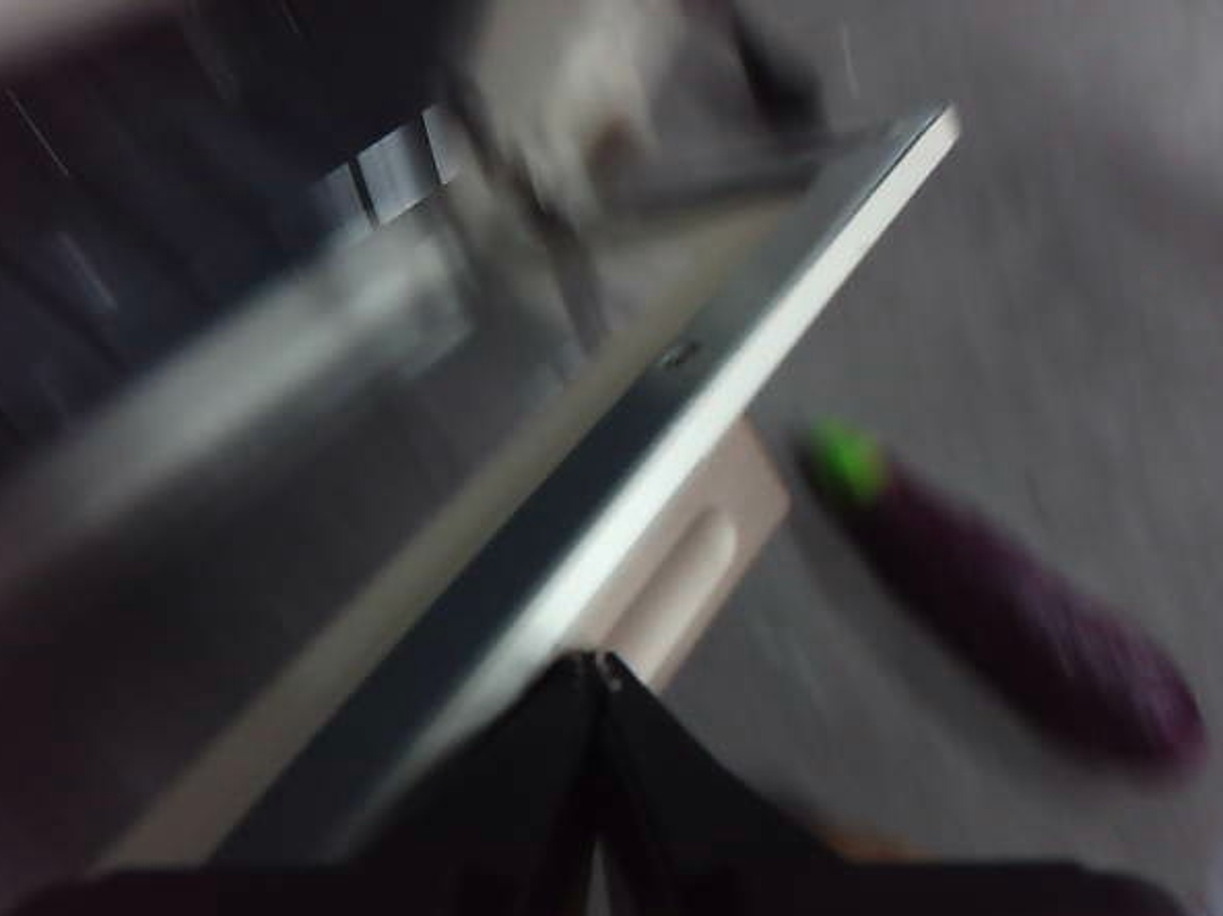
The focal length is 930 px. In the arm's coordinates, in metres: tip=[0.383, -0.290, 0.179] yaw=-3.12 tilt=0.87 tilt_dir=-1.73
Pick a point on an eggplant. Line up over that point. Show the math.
Eggplant: at (1077, 669)
Going straight down, the gripper lands at: (477, 872)
Gap right in the picture ≈ 0.192 m
Gap up in the picture ≈ 0.065 m
Picture right, in the arm's axes = (cos(yaw), sin(yaw)) = (cos(-3.12), sin(-3.12)) = (-1.000, -0.022)
Picture up, in the arm's axes = (-sin(yaw), cos(yaw)) = (0.022, -1.000)
Move = gap right · picture right + gap up · picture up = 0.192 · (-1.000, -0.022) + 0.065 · (0.022, -1.000) = (-0.191, -0.069) m
New position = tip + move = (0.383, -0.290) + (-0.191, -0.069) = (0.192, -0.359) m
Distance to move = √((-0.191)² + (-0.069)²) = 0.203 m
Lined up before moving (within 0.02 m)? 0.203 ≥ 0.02, so no
